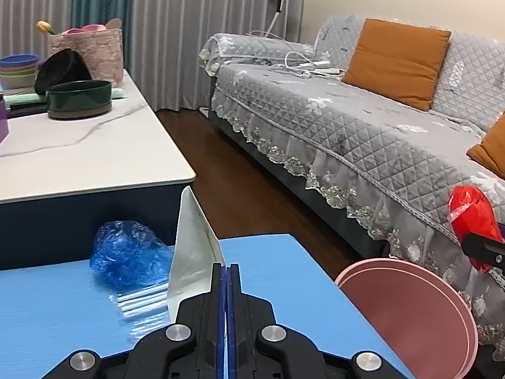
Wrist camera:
Question: Tell me how wide the blue plastic bag is. I need it in cm.
Answer: 9.0

Question: How far into the scene is the blue plastic bag, counting from the camera? I need it in cm.
Answer: 30.5

